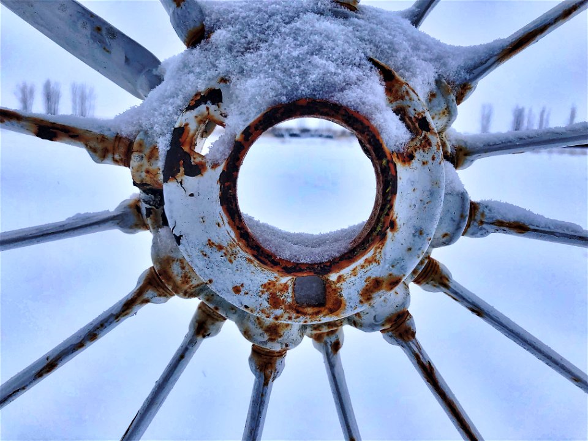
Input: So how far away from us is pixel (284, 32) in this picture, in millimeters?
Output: Approx. 397 millimeters
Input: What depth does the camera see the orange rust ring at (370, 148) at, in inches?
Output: Approx. 14.6 inches
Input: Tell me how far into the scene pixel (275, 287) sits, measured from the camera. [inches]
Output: Approx. 15.9 inches
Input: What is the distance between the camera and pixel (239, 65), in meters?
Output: Approx. 0.395 meters
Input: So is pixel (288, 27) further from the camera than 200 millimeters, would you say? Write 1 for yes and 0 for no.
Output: 1
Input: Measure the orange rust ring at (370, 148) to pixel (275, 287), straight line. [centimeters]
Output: Approx. 10.4 centimeters
